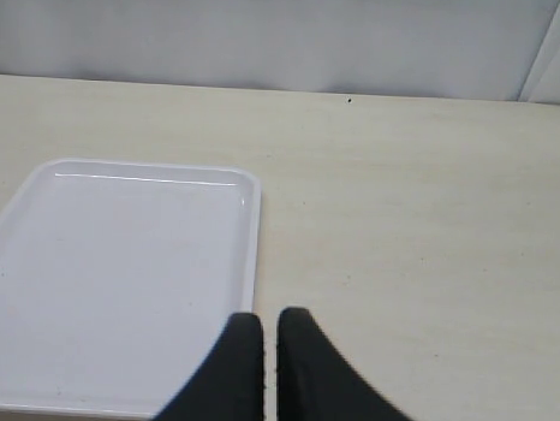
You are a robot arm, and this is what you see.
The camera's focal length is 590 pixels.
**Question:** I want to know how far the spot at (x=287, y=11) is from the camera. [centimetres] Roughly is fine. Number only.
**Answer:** 63

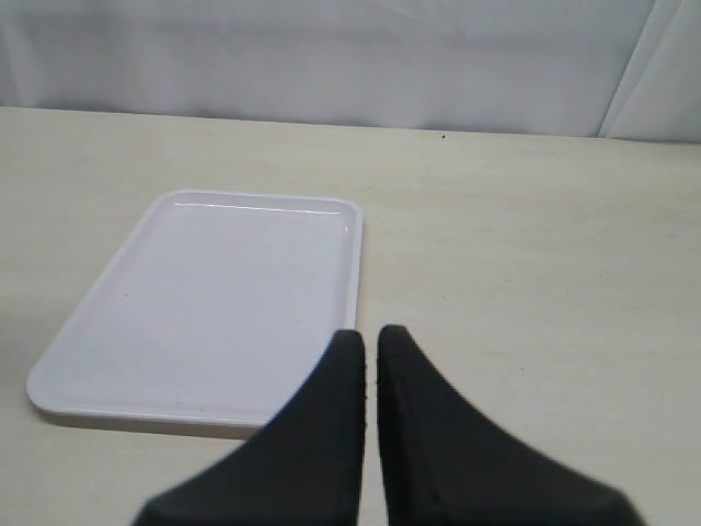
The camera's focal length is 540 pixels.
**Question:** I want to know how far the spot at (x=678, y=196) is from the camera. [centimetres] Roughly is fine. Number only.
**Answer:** 55

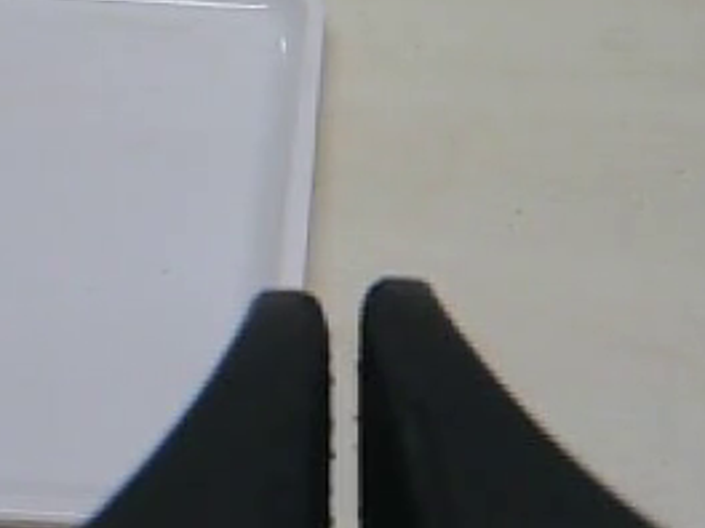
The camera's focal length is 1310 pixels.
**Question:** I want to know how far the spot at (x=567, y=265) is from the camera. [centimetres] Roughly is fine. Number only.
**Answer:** 40

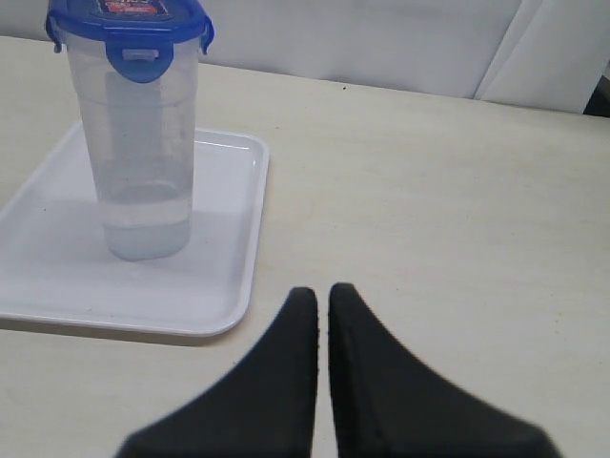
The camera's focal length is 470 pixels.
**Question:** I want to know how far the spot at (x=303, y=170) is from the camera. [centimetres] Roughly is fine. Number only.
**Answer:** 48

